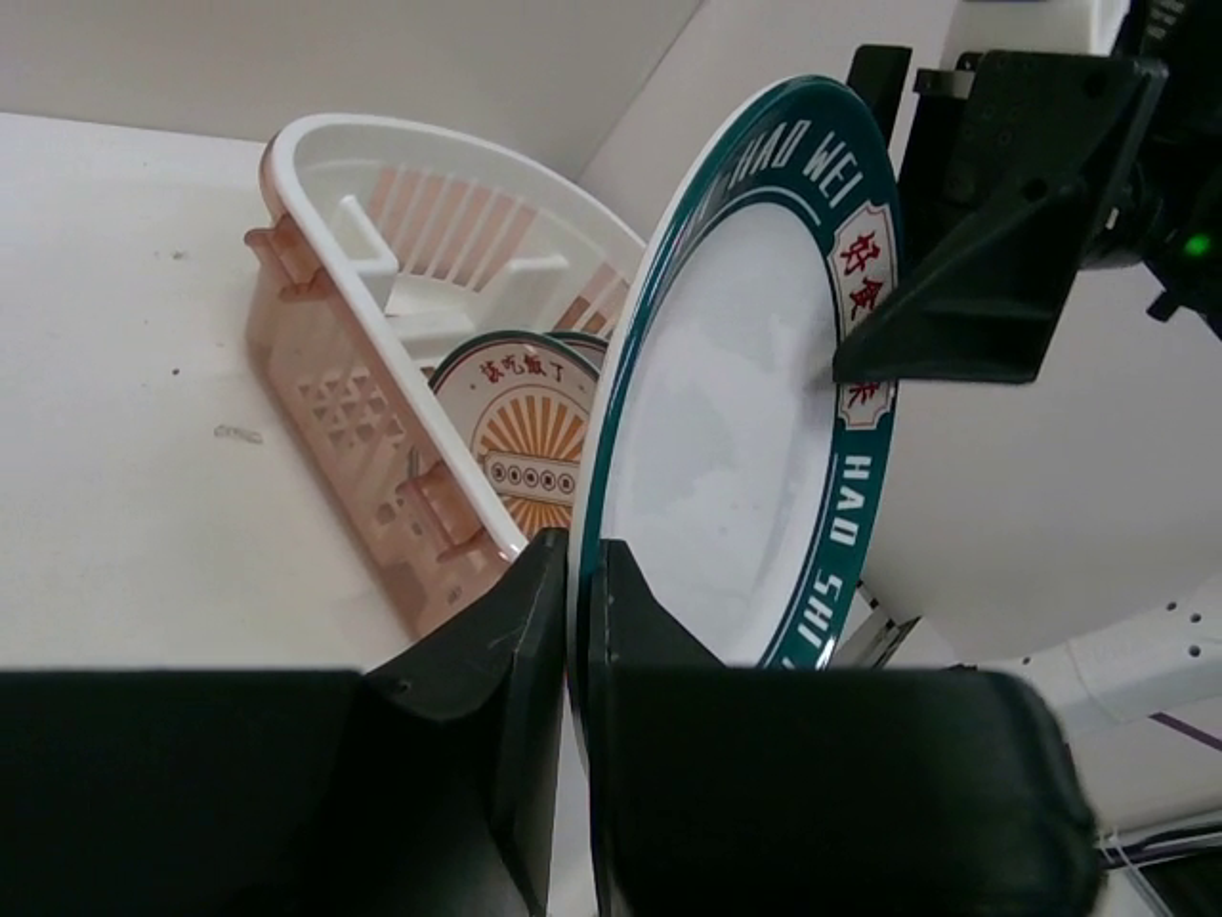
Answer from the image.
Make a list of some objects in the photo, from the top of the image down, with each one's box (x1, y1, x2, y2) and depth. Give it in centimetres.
- pink plastic basket: [246, 117, 643, 638], 61.5 cm
- orange patterned plate: [430, 331, 598, 537], 46.9 cm

